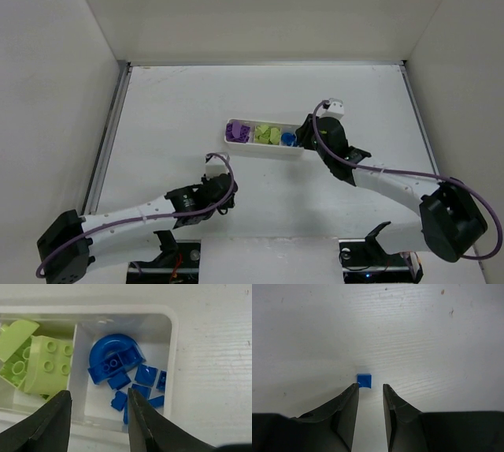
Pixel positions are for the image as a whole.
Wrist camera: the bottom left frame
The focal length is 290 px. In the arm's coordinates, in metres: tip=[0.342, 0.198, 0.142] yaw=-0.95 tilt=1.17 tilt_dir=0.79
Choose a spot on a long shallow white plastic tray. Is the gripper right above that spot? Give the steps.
Long shallow white plastic tray: pixel (172, 338)
Spot straight below the gripper: (153, 411)
Error right in the image: about 0.032 m
Error up in the image: about 0.043 m
Image right, in the arm's axes = (cos(yaw), sin(yaw)) = (cos(-0.95), sin(-0.95)) = (0.582, -0.813)
Image up, in the arm's axes = (-sin(yaw), cos(yaw)) = (0.813, 0.582)
Move = error right * image right + error up * image up = 0.032 * (0.582, -0.813) + 0.043 * (0.813, 0.582) = (0.054, -0.001) m
New position = tip + move = (0.342, 0.198) + (0.054, -0.001) = (0.396, 0.197) m
Length of the move = sqrt(0.054^2 + (-0.001)^2) = 0.054 m
Lined up (within 0.02 m)? 0.054 >= 0.02, so no
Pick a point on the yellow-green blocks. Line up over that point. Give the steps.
Yellow-green blocks: pixel (39, 365)
Spot straight below the gripper: (153, 411)
Error right in the image: about -0.073 m
Error up in the image: about 0.035 m
Image right, in the arm's axes = (cos(yaw), sin(yaw)) = (cos(-0.95), sin(-0.95)) = (0.582, -0.813)
Image up, in the arm's axes = (-sin(yaw), cos(yaw)) = (0.813, 0.582)
Move = error right * image right + error up * image up = -0.073 * (0.582, -0.813) + 0.035 * (0.813, 0.582) = (-0.014, 0.080) m
New position = tip + move = (0.342, 0.198) + (-0.014, 0.080) = (0.328, 0.278) m
Length of the move = sqrt((-0.014)^2 + 0.080^2) = 0.081 m
Already lined up (within 0.02 m)? 0.081 >= 0.02, so no
